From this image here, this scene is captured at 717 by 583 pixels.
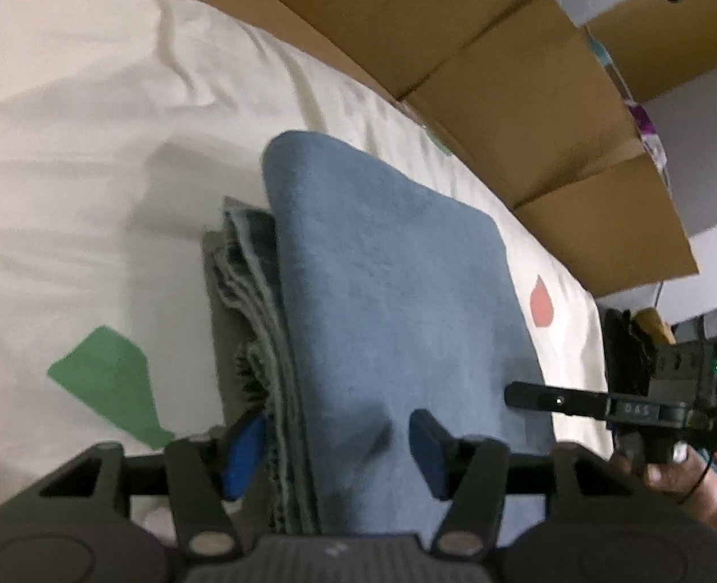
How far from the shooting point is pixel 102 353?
0.142 meters

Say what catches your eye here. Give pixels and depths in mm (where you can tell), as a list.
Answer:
- cardboard boxes (484, 60): 376 mm
- folded blue garment (398, 288)
- cream bedsheet (28, 146): 136 mm

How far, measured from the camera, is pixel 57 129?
0.149 meters

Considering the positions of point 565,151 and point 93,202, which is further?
point 565,151

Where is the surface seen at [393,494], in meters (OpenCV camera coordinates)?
(0.013, 0.072, 0.138)

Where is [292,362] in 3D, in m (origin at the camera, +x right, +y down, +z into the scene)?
(-0.022, 0.024, 0.141)

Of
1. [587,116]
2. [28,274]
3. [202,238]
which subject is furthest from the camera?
[587,116]

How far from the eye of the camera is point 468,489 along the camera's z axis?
0.245 feet

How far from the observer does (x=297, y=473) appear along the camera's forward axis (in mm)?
132

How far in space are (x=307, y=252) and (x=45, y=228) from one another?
11.1cm

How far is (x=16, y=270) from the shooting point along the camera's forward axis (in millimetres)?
125

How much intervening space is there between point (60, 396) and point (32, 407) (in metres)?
0.013

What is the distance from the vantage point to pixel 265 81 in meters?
0.262

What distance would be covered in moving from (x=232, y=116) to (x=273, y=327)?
14.9 centimetres

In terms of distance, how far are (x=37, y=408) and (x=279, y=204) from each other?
121 mm

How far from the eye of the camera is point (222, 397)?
6.72 inches

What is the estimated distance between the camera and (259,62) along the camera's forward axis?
0.265 m

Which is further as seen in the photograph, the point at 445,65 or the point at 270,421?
the point at 445,65
